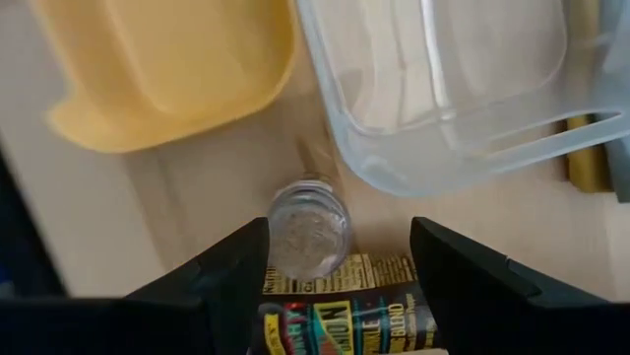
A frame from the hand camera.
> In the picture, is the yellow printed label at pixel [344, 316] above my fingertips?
No.
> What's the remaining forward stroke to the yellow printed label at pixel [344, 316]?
Looks like 0.9 in.
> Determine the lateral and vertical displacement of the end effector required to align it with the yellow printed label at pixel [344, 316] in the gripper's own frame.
Move the gripper 0.1 in right and 2.3 in down.
